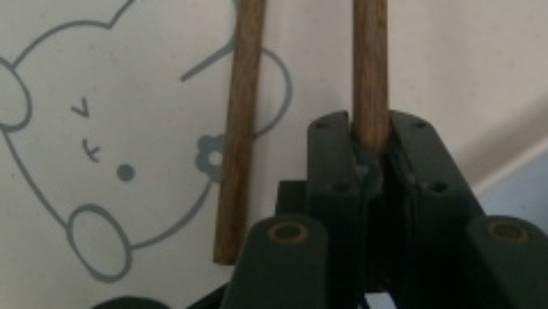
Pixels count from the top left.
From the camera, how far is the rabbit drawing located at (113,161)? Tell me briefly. The range from the camera to the rabbit drawing located at (113,161) is 13.5 cm.
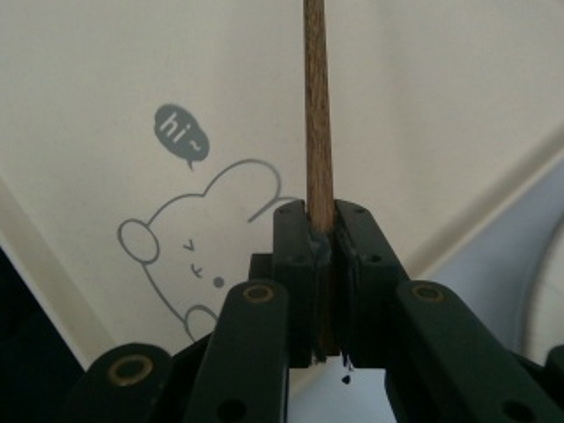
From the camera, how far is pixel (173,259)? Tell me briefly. The range from the camera to pixel (173,259) is 16.4 cm.
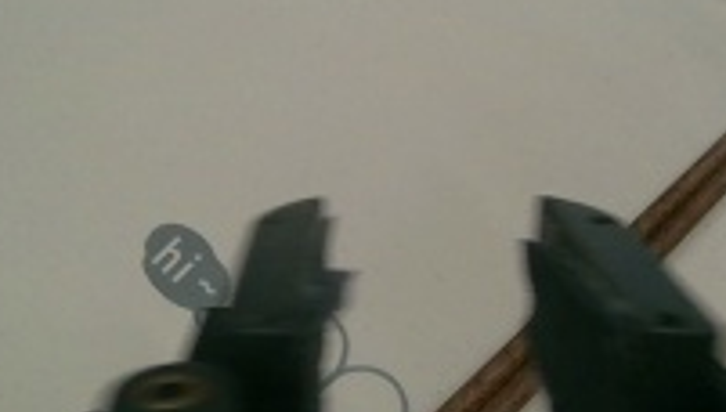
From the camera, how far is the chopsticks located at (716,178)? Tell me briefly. The range from the camera to the chopsticks located at (716,178) is 20.9 cm.
